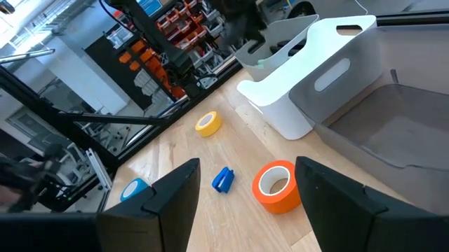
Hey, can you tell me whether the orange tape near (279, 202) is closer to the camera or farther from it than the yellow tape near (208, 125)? closer
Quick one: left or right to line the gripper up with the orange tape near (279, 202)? right
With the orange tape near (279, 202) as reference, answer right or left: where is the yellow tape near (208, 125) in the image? left
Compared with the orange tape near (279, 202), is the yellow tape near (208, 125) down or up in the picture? up
